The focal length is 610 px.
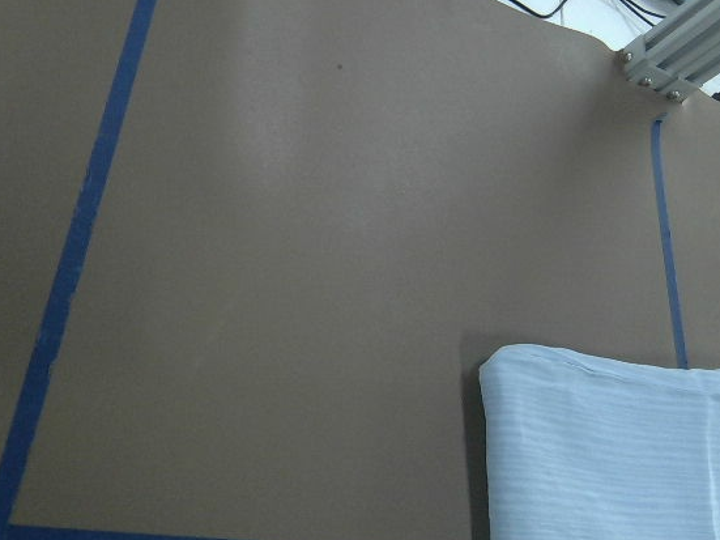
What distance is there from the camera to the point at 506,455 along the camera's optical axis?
0.331 m

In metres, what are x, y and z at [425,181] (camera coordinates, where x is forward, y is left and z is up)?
(0.389, -0.042, 0.057)

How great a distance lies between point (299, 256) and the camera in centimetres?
33.5

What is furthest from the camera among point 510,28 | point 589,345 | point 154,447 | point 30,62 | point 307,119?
point 510,28

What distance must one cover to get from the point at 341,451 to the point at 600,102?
1.155 ft

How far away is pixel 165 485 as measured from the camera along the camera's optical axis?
10.71 inches

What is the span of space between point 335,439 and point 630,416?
0.202m

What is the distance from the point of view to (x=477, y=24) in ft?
1.502

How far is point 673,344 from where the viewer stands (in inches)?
17.08

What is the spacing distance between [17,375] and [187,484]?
8.7 centimetres

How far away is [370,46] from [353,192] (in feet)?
0.370

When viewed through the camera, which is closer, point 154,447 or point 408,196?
point 154,447

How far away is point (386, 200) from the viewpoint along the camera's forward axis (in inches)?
14.62

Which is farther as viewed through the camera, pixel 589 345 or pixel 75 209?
pixel 589 345

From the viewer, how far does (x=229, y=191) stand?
0.331 meters

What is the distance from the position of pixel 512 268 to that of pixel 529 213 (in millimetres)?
47

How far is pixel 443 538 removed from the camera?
317 mm

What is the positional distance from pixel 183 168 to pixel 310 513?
187mm

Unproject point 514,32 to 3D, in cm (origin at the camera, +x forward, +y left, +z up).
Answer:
(47.2, -12.1, 18.6)

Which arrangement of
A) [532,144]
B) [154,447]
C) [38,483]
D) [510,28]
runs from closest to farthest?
[38,483]
[154,447]
[532,144]
[510,28]

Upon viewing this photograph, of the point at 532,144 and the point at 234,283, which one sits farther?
the point at 532,144

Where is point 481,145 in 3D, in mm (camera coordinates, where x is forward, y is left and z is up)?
(419, -84, 86)

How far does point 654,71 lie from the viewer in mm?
491
